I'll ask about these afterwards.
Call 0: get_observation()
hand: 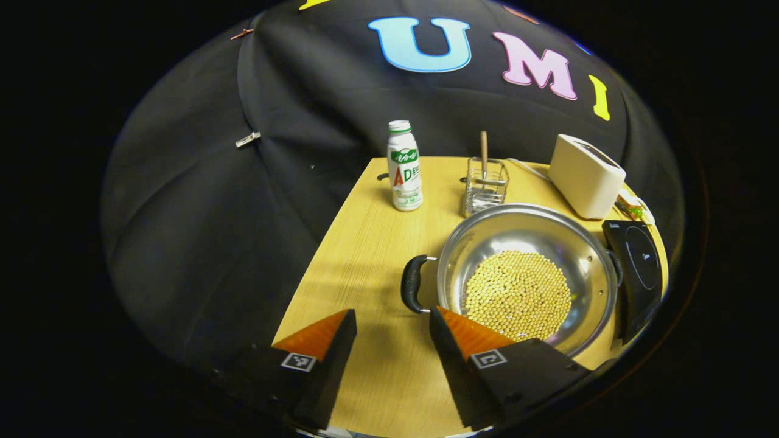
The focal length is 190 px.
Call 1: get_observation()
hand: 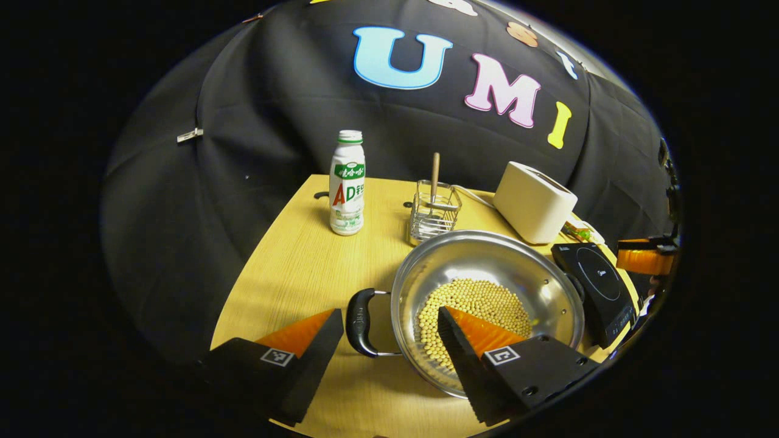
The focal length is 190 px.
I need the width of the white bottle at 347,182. About 5.4 cm.
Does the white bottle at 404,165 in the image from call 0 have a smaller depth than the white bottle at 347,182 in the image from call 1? No.
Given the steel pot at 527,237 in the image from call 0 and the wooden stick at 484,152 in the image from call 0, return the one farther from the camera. The wooden stick.
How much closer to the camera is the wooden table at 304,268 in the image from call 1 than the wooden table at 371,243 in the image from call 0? 7.6 cm.
